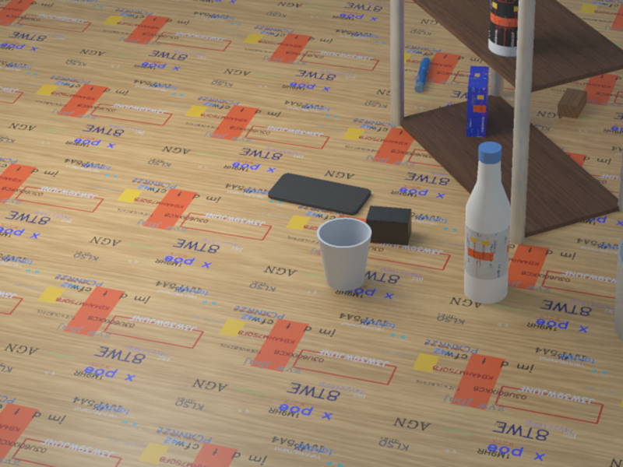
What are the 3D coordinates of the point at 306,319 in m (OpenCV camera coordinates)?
(-0.007, 0.117, 2.365)

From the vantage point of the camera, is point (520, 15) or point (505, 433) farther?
point (520, 15)

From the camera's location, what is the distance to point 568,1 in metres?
3.16

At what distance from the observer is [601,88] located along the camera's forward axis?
288.3 cm

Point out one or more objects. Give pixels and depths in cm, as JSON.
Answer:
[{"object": "marker", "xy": [422, 74], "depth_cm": 291.0}, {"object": "bottle", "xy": [487, 231], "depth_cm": 231.9}]

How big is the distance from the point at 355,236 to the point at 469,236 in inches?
7.01

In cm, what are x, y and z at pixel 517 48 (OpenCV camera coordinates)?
(27.7, -24.9, 233.9)

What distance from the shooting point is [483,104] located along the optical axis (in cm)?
271.2

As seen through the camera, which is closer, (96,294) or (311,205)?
(96,294)

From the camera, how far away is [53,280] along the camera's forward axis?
2.46 metres

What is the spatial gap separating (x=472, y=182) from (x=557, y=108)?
0.26m

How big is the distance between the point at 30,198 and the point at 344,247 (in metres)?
0.56

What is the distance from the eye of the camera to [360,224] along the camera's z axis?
2.42 metres

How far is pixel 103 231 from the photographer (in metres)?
2.56

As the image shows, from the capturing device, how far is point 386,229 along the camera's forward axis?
249.9cm

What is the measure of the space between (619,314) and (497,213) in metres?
0.21

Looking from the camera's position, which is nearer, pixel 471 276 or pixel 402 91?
pixel 471 276

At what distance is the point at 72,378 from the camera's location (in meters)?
2.27
